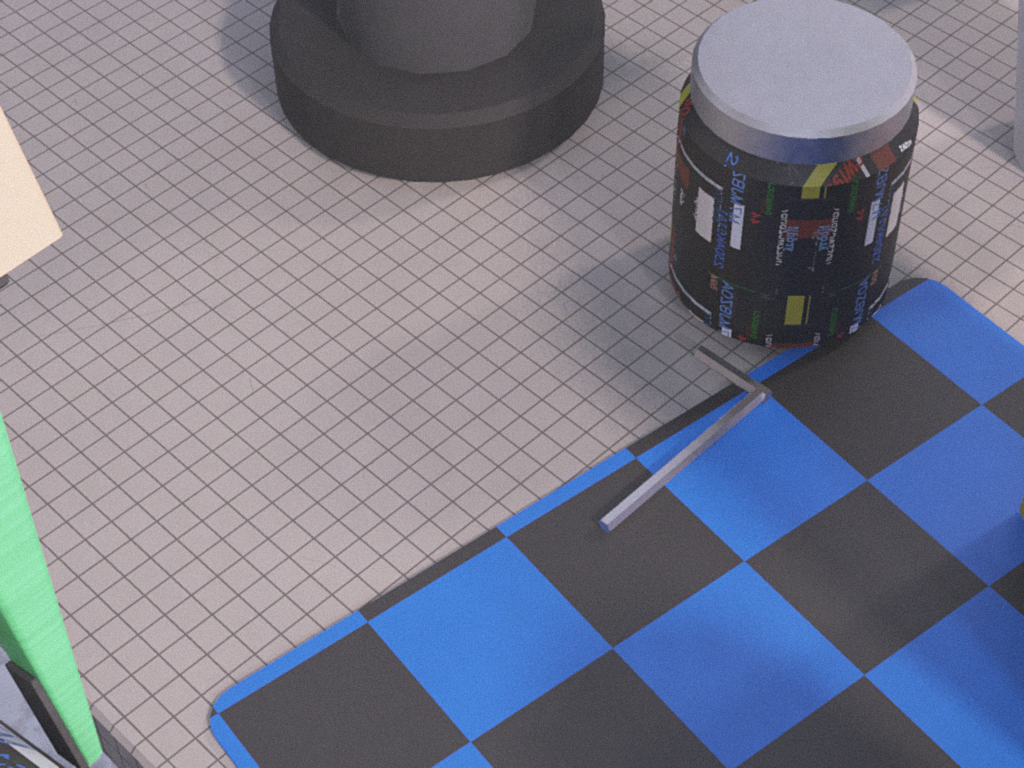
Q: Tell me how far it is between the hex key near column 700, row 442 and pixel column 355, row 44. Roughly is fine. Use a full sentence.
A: Measured in 3D, the distance from the hex key near column 700, row 442 to pixel column 355, row 44 is 225 mm.
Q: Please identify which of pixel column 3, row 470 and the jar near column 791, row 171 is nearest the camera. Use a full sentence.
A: Between the jar near column 791, row 171 and pixel column 3, row 470, the nearer to the camera turns out to be pixel column 3, row 470.
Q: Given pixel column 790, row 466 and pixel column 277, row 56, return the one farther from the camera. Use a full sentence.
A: Given pixel column 790, row 466 and pixel column 277, row 56, the farther one from the lens is pixel column 277, row 56.
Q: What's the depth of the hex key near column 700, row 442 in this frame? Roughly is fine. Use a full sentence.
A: Relative to the camera, the hex key near column 700, row 442 sits at a depth of 646 mm.
